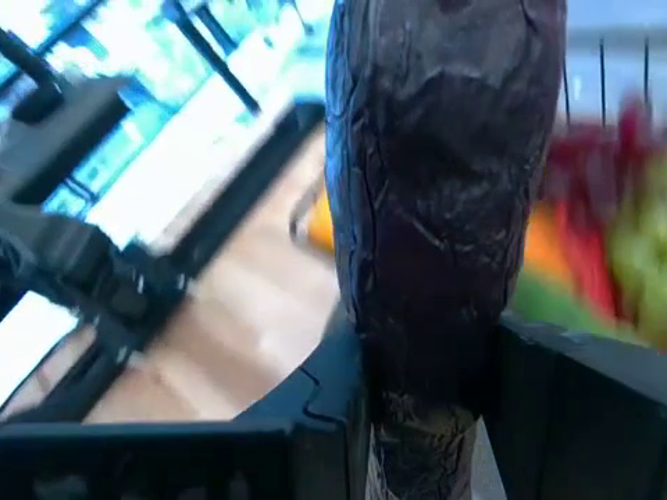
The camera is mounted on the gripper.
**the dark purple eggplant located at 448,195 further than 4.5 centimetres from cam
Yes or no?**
yes

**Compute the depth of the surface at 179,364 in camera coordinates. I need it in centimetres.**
53.4 centimetres.

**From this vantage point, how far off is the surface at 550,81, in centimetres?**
The surface at 550,81 sits about 6.0 centimetres away.

